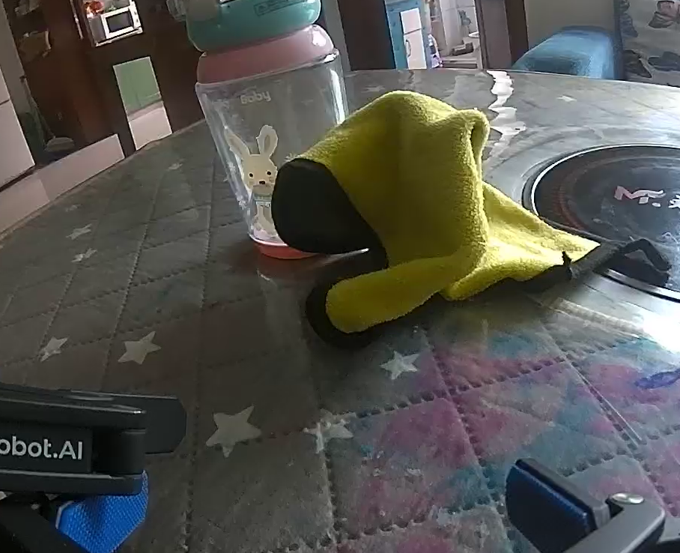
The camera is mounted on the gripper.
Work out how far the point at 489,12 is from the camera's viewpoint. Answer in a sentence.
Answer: The point at 489,12 sits about 2.34 meters away.
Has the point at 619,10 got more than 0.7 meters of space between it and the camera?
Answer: Yes.
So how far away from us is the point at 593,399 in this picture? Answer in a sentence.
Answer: That's 0.19 meters.
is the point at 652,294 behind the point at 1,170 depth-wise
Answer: No.
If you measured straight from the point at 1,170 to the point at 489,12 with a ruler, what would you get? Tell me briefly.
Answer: Roughly 3.39 meters.
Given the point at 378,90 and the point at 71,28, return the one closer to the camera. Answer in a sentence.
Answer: The point at 378,90 sits closer.
